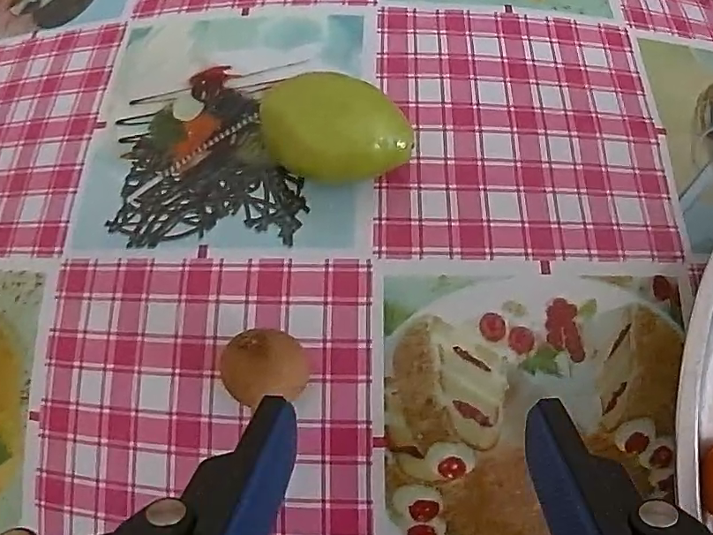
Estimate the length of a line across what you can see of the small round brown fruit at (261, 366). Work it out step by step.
Physical span ~ 3.0 cm
Edges: (216, 376), (310, 357)
Apparent span = sqrt((310 - 216)**2 + (376 - 357)**2) = 96 px
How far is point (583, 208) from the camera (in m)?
0.204
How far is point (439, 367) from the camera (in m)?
0.179
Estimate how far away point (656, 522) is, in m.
0.071
